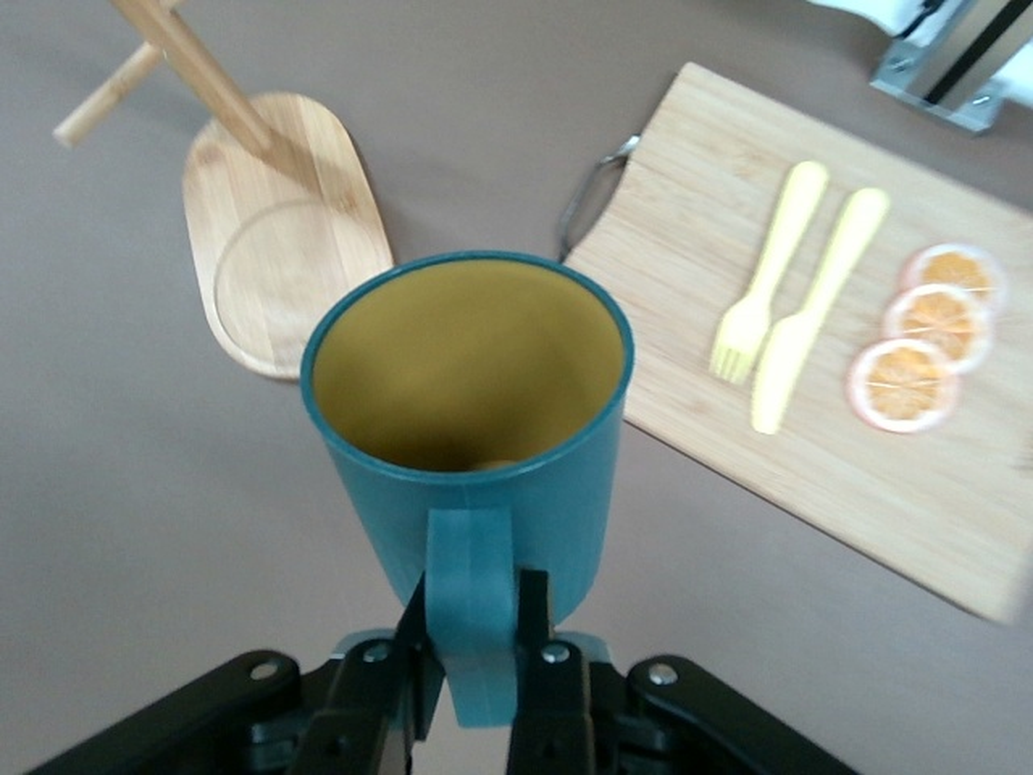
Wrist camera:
Sliding the cup over to the short handle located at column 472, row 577 would move it in the image in this vertical direction: down.
Against the short handle, in depth from the camera, the cup is farther.
